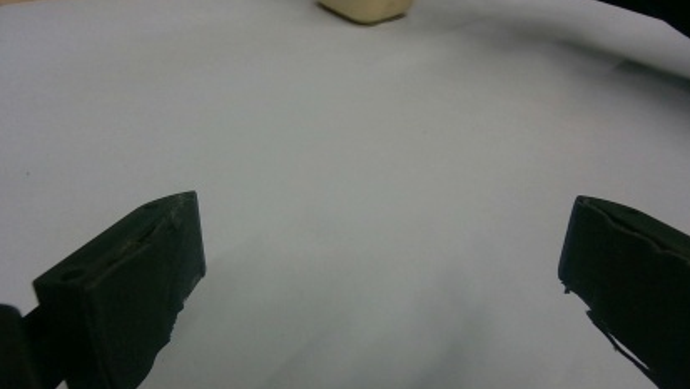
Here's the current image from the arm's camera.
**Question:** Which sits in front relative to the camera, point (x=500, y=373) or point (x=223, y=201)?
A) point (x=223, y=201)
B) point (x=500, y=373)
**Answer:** B

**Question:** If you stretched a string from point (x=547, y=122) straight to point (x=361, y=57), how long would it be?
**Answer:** 6 in

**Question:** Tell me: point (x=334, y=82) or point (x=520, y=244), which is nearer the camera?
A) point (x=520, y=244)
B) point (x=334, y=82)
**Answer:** A

